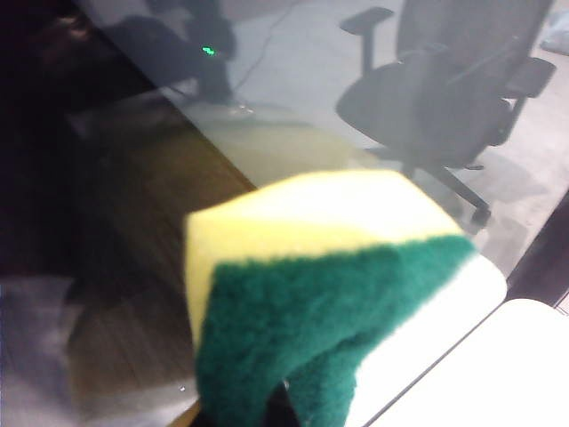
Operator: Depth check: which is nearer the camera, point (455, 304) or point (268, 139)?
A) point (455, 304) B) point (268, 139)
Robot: A
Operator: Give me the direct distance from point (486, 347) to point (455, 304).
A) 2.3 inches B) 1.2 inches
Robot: A
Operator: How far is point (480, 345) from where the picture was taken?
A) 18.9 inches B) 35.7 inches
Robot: A
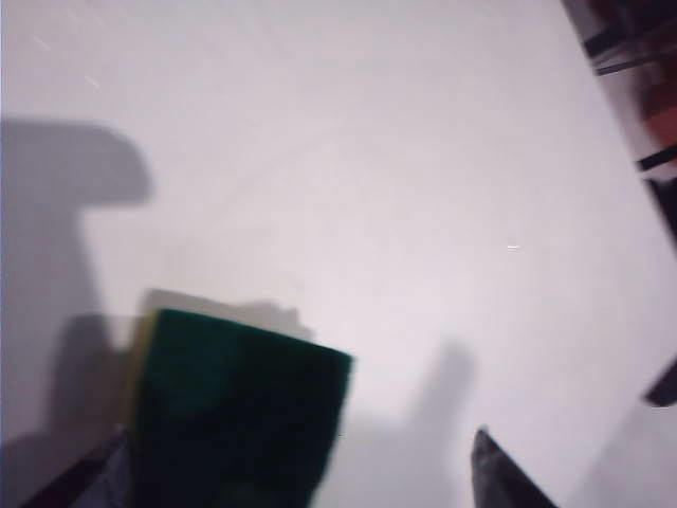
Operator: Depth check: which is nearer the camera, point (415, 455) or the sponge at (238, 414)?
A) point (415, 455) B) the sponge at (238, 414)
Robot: B
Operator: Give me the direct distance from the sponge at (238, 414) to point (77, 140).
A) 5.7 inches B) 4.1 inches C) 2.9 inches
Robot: B
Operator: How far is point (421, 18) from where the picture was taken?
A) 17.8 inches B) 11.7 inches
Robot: B
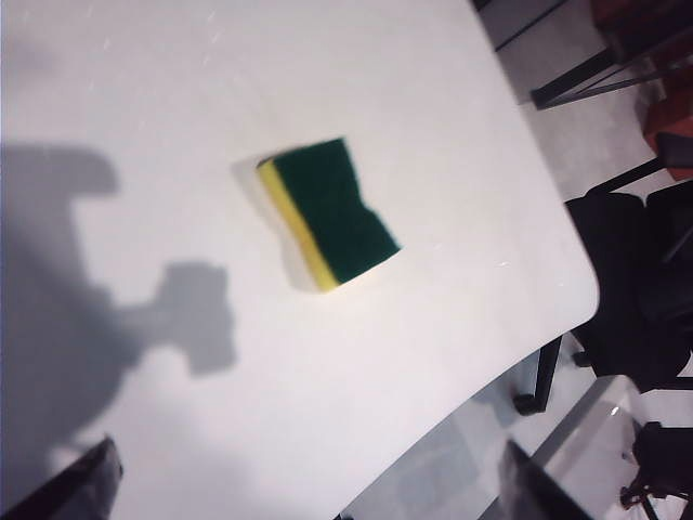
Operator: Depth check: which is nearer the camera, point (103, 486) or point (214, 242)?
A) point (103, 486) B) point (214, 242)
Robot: A
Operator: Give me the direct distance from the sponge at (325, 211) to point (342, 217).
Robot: 0.6 inches
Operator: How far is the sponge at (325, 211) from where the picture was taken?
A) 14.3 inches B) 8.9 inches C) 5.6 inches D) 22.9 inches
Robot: A
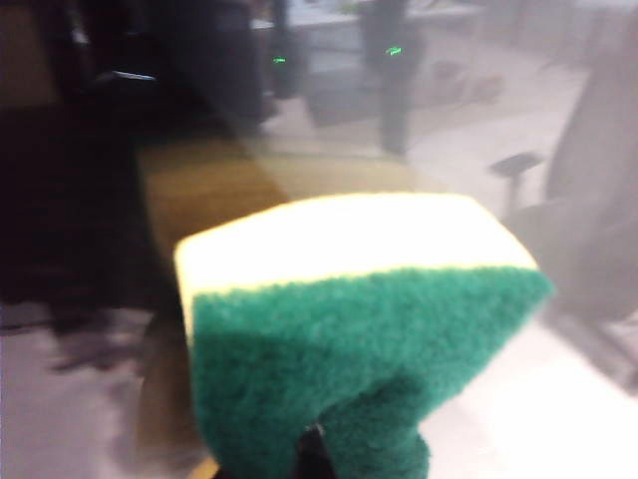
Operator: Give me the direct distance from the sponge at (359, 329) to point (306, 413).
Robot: 0.8 inches
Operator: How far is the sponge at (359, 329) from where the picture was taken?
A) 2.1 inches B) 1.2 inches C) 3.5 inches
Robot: C
